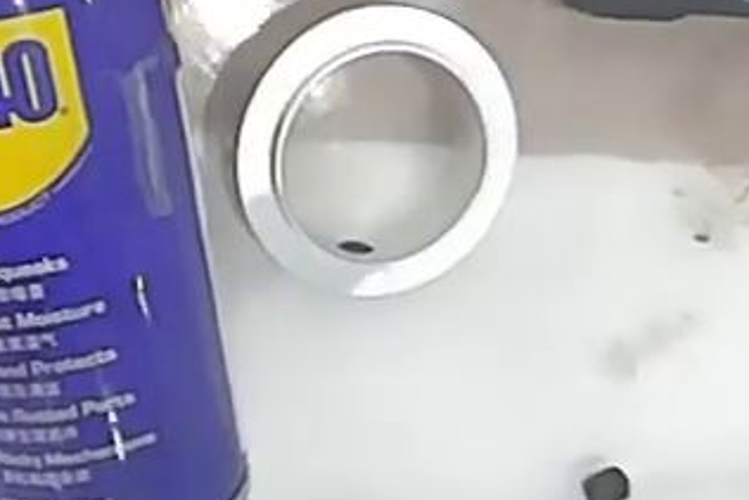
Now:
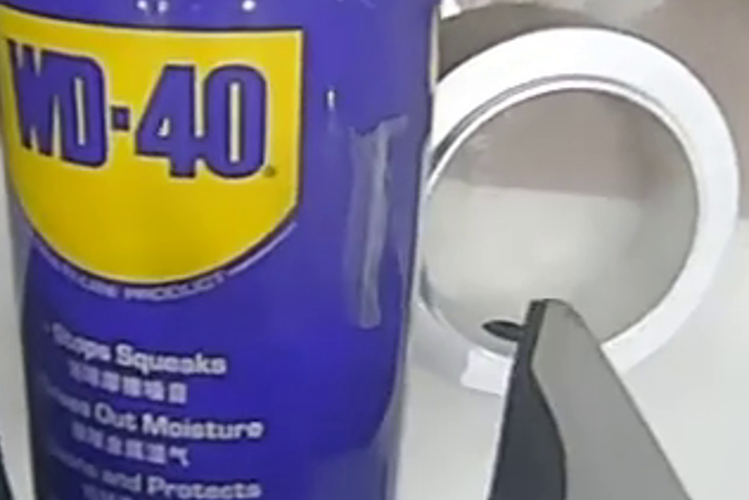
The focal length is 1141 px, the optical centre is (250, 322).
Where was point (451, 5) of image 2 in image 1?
[294, 1]
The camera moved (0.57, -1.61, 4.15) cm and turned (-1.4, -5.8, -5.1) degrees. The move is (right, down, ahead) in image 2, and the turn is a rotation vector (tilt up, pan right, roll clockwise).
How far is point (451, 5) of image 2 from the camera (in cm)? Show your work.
In image 1: (294, 1)
Lens distortion: small
With the camera's turn undone = (294, 1) rotated by (1.4, 5.8, 5.1) degrees = (441, -22)
Disparity in y = -22 - 5 = -27 px
Pixels from centre = -22 - 322 = -344 px
Depth = (focal length × move down - pixels from centre × move ahead) / disparity = (1141 × (-1.61) - (-344) × 4.15) / (-27) = (-1837.01 - (-1427.6)) / (-27) = -409.41 / (-27) = 15.2 cm
